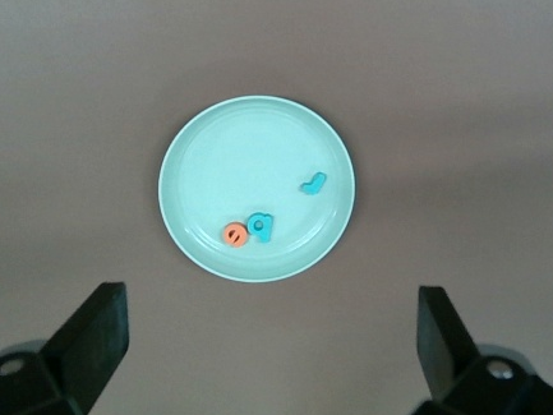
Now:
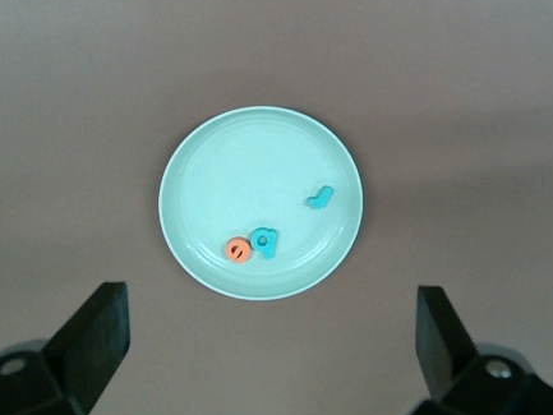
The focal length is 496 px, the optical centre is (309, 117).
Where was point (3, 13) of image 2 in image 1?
[5, 7]
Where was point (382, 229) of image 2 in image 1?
[374, 213]
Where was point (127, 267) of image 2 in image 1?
[127, 255]
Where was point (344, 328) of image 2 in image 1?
[338, 310]
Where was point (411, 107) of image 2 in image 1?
[401, 96]
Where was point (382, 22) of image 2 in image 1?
[373, 14]
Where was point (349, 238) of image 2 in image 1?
[342, 222]
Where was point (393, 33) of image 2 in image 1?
[384, 25]
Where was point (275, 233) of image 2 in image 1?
[270, 217]
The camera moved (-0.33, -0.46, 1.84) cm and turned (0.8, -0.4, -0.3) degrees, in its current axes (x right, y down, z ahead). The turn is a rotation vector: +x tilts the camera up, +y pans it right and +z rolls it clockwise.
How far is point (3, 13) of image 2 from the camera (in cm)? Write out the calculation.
Same point in image 1: (5, 7)
Lens distortion: small
Corrected for the turn = (5, 7) rotated by (-0.8, 0.4, 0.3) degrees = (11, 13)
Disparity in x = 11 - 3 = 8 px, too small to triangulate
Estimated depth ~ 45.8 cm
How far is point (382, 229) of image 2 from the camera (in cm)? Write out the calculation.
Same point in image 1: (374, 213)
Lens distortion: small
Corrected for the turn = (374, 213) rotated by (-0.8, 0.4, 0.3) degrees = (377, 221)
Disparity in y = 221 - 229 = -8 px, too small to triangulate
Estimated depth ~ 52.5 cm
